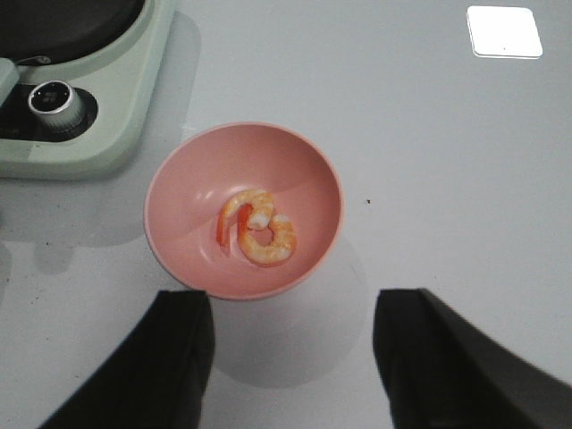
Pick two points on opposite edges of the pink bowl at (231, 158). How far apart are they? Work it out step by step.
Physical span ≈ 13.2 cm
Edges: (144, 210), (341, 210)
Apparent span = 341 − 144 = 197 px
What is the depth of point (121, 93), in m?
0.34
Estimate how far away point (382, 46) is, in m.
0.45
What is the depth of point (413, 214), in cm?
35.8
